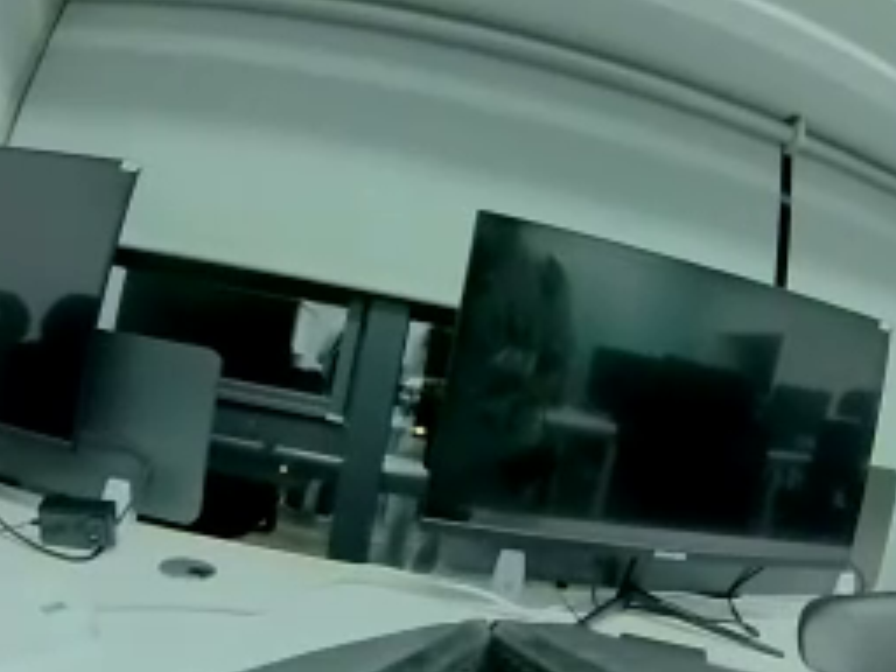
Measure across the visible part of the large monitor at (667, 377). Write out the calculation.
True size ~ 34.7 cm
Opposite edges: (630, 556), (690, 268)
Apparent size = sqrt((690 - 630)**2 + (556 - 268)**2) = 294 px
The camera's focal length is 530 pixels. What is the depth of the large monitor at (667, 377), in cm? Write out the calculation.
Distance = focal length * true size / apparent size = 530 * 34.7 / 294 = 62.6 cm
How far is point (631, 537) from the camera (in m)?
0.585
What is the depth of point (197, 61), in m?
0.915
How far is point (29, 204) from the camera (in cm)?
52.2
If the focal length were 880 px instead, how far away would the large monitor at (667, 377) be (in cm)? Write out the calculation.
Distance = focal length * true size / apparent size = 880 * 34.7 / 294 = 103.9 cm
